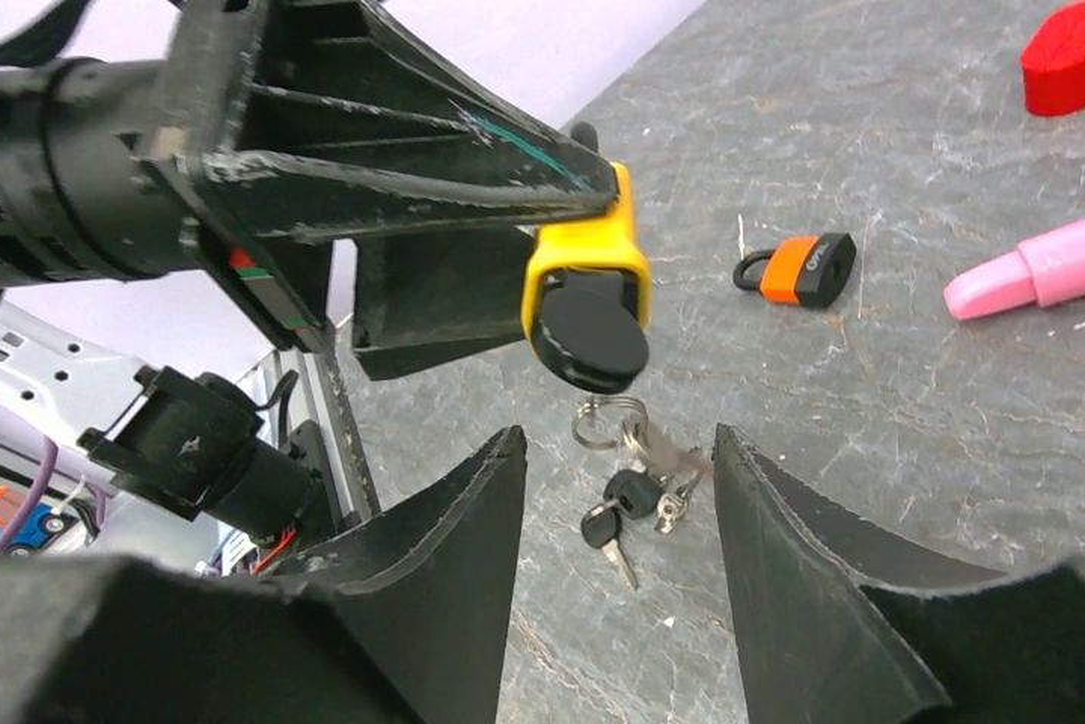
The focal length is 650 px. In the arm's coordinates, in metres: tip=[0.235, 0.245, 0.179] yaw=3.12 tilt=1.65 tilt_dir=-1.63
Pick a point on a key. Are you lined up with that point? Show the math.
Key: pixel (635, 490)
Going straight down, the gripper lands at: (620, 439)
Error right in the image ≈ -0.078 m, after correcting for the viewing angle (in raw pixels, the point is right of the landing spot)
Error up in the image ≈ 0.104 m, after correcting for the viewing angle (in raw pixels, the point is below the landing spot)
Image right, in the arm's axes = (cos(yaw), sin(yaw)) = (cos(3.12), sin(3.12)) = (-1.000, 0.022)
Image up, in the arm's axes = (-sin(yaw), cos(yaw)) = (-0.022, -1.000)
Move = error right × image right + error up × image up = -0.078 × (-1.000, 0.022) + 0.104 × (-0.022, -1.000) = (0.076, -0.106) m
Goal = tip + move = (0.235, 0.245) + (0.076, -0.106) = (0.311, 0.139) m
Length of the move = √(0.076² + (-0.106)²) = 0.130 m
Lined up (within 0.02 m)? 0.130 ≥ 0.02, so no
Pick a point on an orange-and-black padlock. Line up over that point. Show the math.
Orange-and-black padlock: pixel (803, 278)
Going straight down, the gripper lands at: (620, 439)
Error right in the image ≈ 0.038 m
Error up in the image ≈ 0.198 m
Image right, in the arm's axes = (cos(yaw), sin(yaw)) = (cos(3.12), sin(3.12)) = (-1.000, 0.022)
Image up, in the arm's axes = (-sin(yaw), cos(yaw)) = (-0.022, -1.000)
Move = error right × image right + error up × image up = 0.038 × (-1.000, 0.022) + 0.198 × (-0.022, -1.000) = (-0.042, -0.197) m
Goal = tip + move = (0.235, 0.245) + (-0.042, -0.197) = (0.193, 0.048) m
Length of the move = √((-0.042)² + (-0.197)²) = 0.201 m
Already lined up (within 0.02 m)? 0.201 ≥ 0.02, so no
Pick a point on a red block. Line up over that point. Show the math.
Red block: pixel (1073, 59)
Going straight down, the gripper lands at: (620, 439)
Error right in the image ≈ 0.207 m
Error up in the image ≈ 0.271 m
Image right, in the arm's axes = (cos(yaw), sin(yaw)) = (cos(3.12), sin(3.12)) = (-1.000, 0.022)
Image up, in the arm's axes = (-sin(yaw), cos(yaw)) = (-0.022, -1.000)
Move = error right × image right + error up × image up = 0.207 × (-1.000, 0.022) + 0.271 × (-0.022, -1.000) = (-0.213, -0.266) m
Goal = tip + move = (0.235, 0.245) + (-0.213, -0.266) = (0.022, -0.021) m
Length of the move = √((-0.213)² + (-0.266)²) = 0.341 m
Already lined up (within 0.02 m)? 0.341 ≥ 0.02, so no
